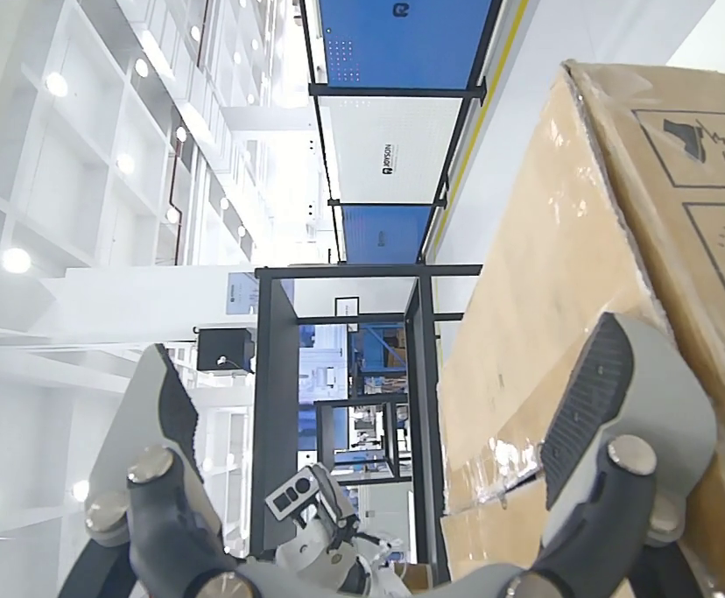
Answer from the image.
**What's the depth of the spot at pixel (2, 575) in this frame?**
Approximately 314.9 centimeters.

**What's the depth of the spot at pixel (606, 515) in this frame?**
Approximately 6.3 centimeters.

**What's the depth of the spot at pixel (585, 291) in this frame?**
Approximately 11.5 centimeters.

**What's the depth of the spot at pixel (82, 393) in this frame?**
Approximately 409.8 centimeters.

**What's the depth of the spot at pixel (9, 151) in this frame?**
Approximately 335.0 centimeters.

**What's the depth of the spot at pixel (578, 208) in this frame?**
Approximately 11.6 centimeters.

